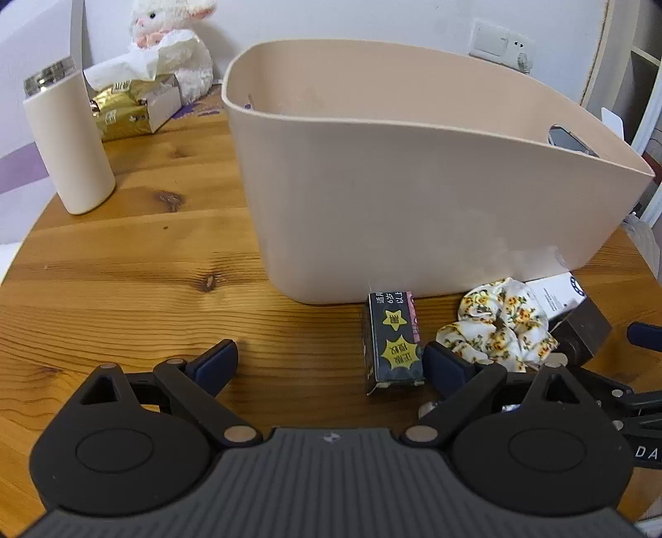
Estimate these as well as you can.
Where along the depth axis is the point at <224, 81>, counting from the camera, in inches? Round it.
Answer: ~4 in
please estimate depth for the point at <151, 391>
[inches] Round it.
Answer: ~3 in
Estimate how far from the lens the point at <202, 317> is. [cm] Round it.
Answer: ~17 cm
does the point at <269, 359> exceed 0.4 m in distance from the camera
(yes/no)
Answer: no
